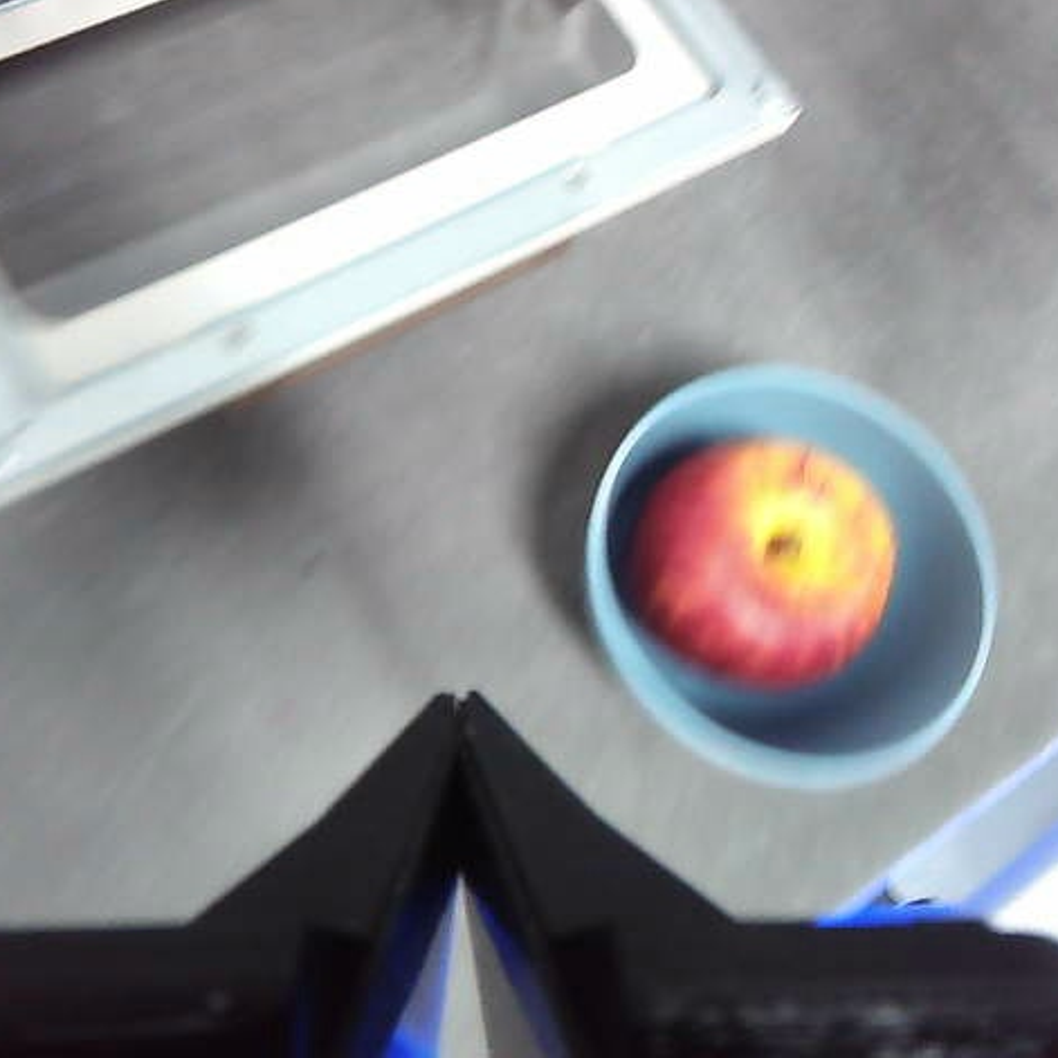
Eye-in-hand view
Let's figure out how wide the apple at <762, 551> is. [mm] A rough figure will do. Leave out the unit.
72
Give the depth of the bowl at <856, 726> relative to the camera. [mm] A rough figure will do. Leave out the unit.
296
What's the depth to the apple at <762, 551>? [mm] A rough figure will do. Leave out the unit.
293
